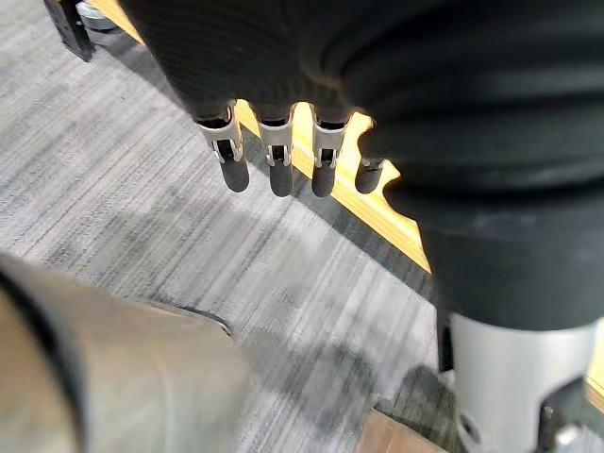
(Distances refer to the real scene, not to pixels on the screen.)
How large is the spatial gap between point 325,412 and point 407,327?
0.780ft

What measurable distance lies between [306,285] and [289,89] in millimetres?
493

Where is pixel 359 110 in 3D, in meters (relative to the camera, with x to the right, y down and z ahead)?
(0.012, -0.031, 0.071)

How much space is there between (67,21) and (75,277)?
16.31 inches

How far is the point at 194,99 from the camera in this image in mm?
95

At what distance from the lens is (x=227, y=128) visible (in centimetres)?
12.9

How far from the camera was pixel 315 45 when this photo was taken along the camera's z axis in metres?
0.061

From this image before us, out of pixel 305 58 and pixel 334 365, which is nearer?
pixel 305 58

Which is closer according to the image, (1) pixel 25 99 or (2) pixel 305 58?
(2) pixel 305 58

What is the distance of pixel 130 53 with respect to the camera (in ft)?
1.766

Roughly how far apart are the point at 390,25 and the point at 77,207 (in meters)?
0.568

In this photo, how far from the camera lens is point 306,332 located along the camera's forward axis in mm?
538

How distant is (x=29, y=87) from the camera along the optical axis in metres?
0.473

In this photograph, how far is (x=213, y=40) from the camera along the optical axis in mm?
67

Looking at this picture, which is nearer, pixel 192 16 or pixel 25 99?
pixel 192 16

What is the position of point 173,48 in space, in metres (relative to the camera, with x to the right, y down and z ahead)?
(-0.034, -0.047, 0.071)

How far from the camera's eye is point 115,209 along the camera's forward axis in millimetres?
478

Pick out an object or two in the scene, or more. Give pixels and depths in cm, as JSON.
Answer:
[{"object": "grey carpet", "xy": [142, 217], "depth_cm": 48.8}]
